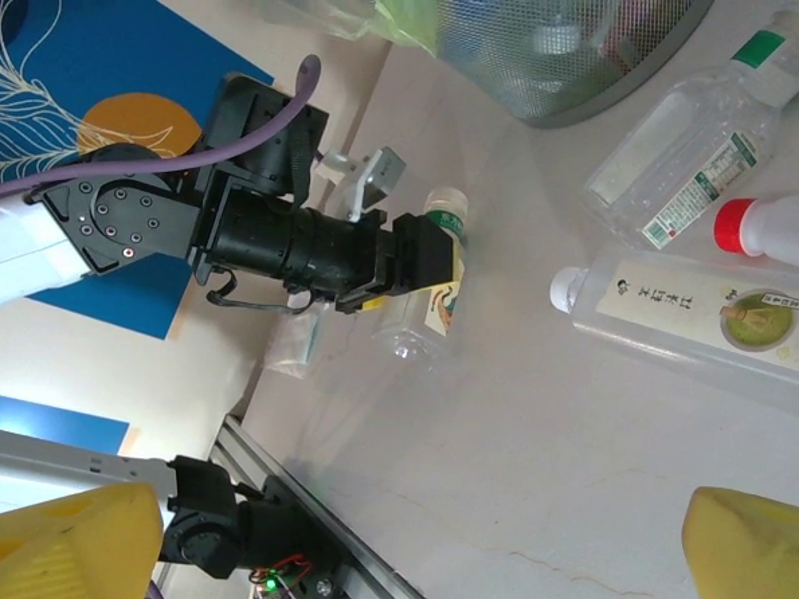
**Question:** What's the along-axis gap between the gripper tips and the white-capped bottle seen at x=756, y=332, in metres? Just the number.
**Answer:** 0.133

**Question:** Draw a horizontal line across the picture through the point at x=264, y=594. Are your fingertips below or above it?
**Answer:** above

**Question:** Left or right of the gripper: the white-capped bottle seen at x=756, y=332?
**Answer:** right

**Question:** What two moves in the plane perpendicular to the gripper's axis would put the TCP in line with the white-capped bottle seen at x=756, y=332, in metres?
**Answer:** right 0.145, down 0.033

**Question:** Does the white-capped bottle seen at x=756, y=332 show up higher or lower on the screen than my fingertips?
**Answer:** higher

